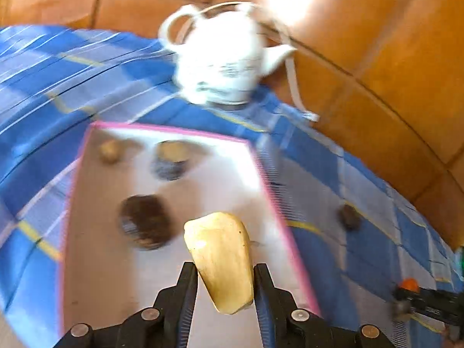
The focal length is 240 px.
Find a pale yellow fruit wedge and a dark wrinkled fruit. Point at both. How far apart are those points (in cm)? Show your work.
Pale yellow fruit wedge: at (216, 238), depth ~ 10.6 cm
Dark wrinkled fruit: at (145, 221), depth ~ 16.9 cm
Difference across the image ~ 5.5 cm
Depth difference = 16.9 - 10.6 = 6.3 cm
Distance = sqrt(difference across the image**2 + depth difference**2) = sqrt(5.5**2 + 6.3**2) = 8.4 cm
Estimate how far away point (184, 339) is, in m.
0.075
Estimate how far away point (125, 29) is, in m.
0.499
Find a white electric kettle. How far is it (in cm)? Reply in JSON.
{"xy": [224, 58], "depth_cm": 31.6}
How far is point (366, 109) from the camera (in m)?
0.457
